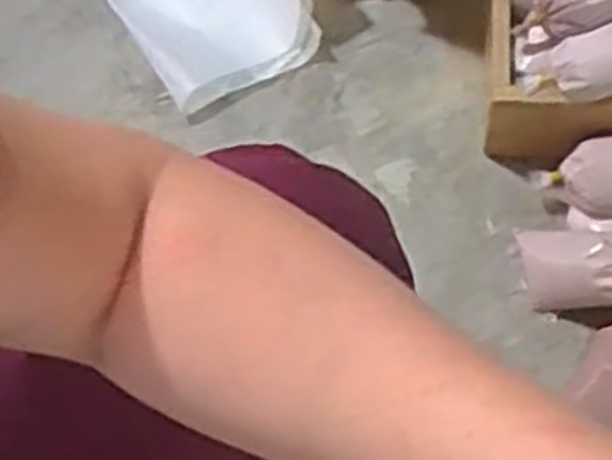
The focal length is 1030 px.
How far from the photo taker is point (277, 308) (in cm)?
30.9

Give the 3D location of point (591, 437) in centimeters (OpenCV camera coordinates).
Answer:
(7.6, 5.5, 27.1)

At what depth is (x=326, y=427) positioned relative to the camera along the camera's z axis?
30.3cm

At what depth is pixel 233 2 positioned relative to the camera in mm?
827

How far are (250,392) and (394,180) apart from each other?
488 mm

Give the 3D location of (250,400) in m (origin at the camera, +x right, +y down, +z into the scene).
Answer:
(-0.016, 0.051, 0.314)

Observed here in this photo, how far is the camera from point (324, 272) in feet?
1.051

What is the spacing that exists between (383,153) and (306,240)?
1.543 ft

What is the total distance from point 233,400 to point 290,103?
528 millimetres

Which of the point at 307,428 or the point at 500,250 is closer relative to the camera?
the point at 307,428

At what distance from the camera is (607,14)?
702 mm

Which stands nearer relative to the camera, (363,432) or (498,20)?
(363,432)

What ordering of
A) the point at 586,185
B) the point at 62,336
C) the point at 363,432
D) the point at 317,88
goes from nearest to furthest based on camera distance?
the point at 363,432, the point at 62,336, the point at 586,185, the point at 317,88

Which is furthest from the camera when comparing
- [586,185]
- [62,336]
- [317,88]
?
[317,88]

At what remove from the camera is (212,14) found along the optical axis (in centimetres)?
83.1

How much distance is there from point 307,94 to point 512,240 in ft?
0.658

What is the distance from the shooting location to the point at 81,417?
15.86 inches

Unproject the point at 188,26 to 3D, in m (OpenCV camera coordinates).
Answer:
(-0.094, -0.164, 0.833)

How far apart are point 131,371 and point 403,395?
9.6 centimetres

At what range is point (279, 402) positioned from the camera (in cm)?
30.9

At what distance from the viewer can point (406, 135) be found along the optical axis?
0.800m

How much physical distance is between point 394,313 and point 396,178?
0.483 metres

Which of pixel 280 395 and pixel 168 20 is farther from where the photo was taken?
pixel 168 20
